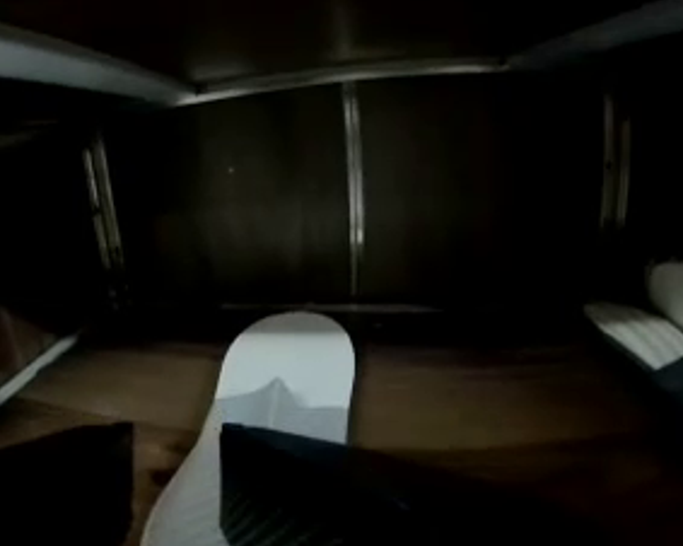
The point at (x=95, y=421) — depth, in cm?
Around 24.9 cm
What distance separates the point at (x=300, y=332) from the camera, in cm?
Around 36.1 cm
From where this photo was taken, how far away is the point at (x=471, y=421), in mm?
Around 297 mm
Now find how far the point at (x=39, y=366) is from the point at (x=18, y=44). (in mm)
Around 352 mm
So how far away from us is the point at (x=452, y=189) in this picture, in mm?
Around 479 mm
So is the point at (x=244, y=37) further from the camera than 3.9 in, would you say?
Yes
